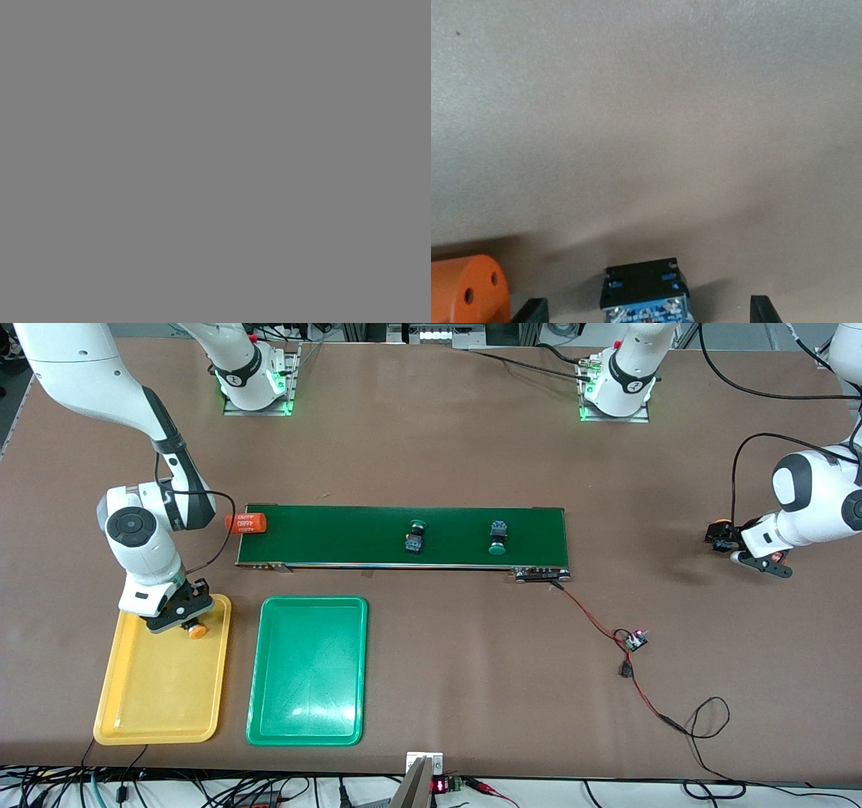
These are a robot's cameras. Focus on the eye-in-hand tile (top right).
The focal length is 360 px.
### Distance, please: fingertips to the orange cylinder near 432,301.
roughly 8.6 cm

